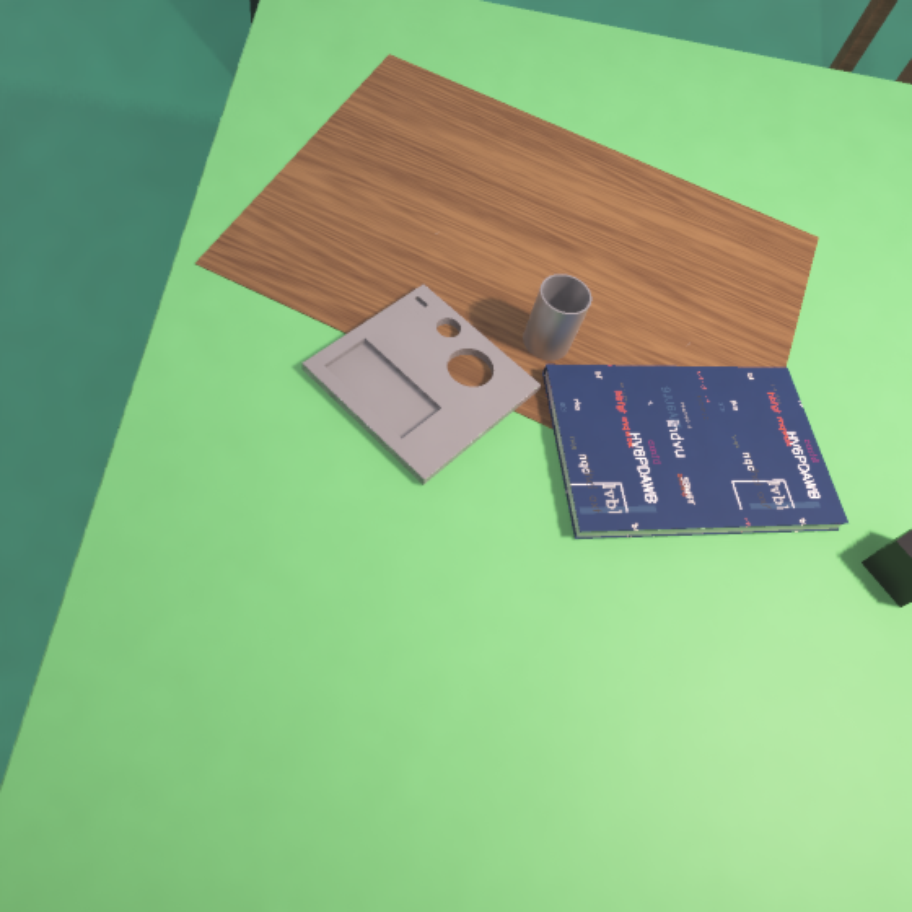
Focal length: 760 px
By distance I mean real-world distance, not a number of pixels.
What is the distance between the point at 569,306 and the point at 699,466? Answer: 0.187 meters
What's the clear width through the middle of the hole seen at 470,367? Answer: 0.043 meters
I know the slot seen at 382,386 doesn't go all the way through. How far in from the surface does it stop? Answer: 0.006 meters
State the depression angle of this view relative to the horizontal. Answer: 58 degrees
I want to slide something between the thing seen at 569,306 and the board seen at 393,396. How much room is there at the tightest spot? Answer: 0.026 meters
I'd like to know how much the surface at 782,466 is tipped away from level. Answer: 0 degrees
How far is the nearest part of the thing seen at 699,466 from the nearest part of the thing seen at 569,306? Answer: 0.014 meters
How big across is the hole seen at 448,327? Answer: 0.023 meters
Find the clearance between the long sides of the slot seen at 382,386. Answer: 0.048 meters
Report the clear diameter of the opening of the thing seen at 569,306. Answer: 0.043 meters
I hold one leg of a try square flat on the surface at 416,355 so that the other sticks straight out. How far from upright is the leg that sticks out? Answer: 0 degrees
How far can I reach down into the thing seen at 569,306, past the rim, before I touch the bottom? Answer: 0.064 meters
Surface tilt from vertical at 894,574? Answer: 0 degrees
